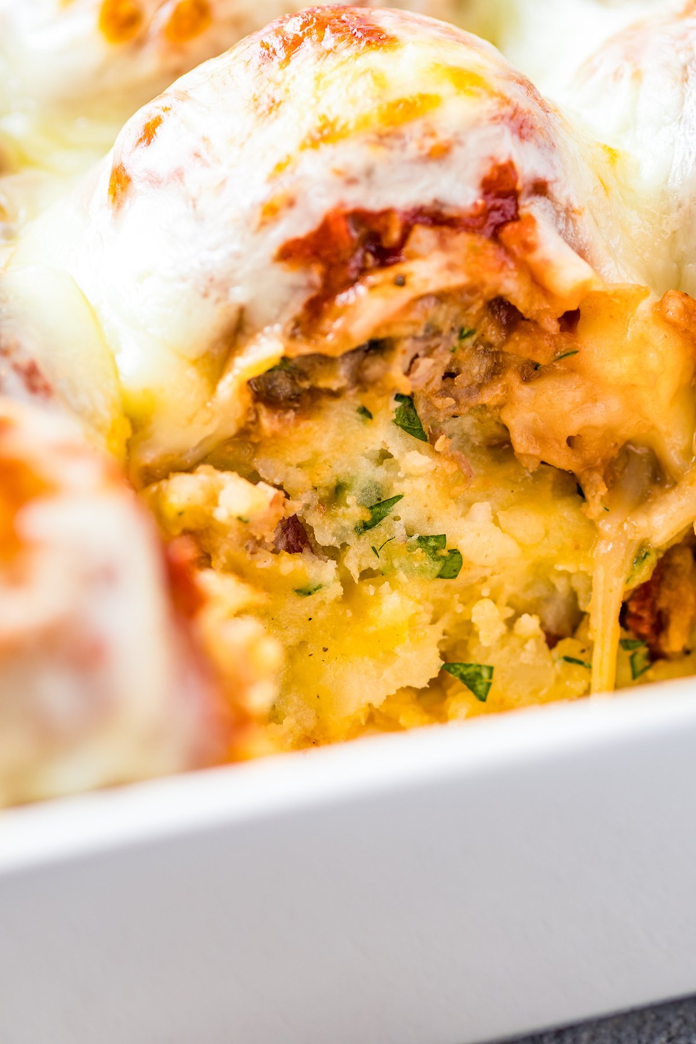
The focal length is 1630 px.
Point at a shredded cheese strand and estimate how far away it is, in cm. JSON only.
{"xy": [608, 605], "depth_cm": 18.3}
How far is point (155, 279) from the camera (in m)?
0.169
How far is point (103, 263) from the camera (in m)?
0.175
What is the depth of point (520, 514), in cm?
18.5
